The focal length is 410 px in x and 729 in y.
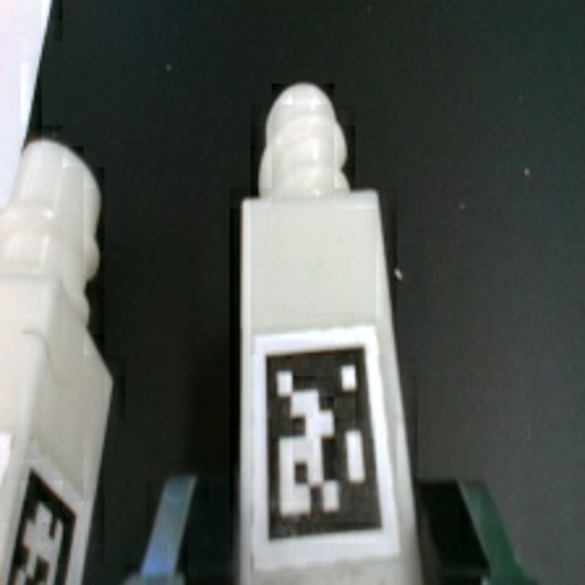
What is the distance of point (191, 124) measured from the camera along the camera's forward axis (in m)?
0.14

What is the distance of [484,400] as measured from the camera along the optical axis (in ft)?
0.35

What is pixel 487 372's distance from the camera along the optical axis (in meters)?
0.11

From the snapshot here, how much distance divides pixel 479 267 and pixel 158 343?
9.1 cm

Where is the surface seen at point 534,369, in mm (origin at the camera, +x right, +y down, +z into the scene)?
(63, 12, 109)

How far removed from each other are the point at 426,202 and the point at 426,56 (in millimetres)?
38

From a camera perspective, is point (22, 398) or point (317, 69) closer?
point (22, 398)

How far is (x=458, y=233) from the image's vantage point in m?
0.12

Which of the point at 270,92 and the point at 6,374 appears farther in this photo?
the point at 270,92

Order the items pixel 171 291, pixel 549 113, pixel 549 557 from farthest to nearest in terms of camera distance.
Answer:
pixel 549 113 → pixel 171 291 → pixel 549 557

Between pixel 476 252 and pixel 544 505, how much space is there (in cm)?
4.2

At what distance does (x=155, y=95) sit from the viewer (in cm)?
14.1

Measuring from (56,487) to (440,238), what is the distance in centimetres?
10.3

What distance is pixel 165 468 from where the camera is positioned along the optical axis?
10.1 cm

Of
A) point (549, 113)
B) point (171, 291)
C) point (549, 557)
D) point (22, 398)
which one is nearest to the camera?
point (22, 398)

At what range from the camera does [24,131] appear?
13.5 centimetres

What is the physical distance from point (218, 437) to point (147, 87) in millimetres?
77

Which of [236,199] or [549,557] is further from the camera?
[236,199]

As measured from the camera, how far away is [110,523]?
0.10m

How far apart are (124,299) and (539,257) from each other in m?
0.12

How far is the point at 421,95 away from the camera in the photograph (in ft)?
0.46

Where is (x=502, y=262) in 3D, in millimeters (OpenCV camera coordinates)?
(59, -4, 120)

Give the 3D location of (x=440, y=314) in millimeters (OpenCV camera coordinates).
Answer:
(40, 4, 114)
